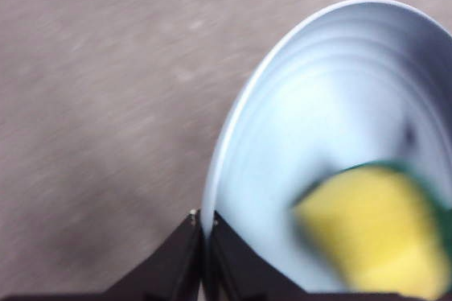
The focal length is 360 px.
the sponge grip opening: 7 centimetres
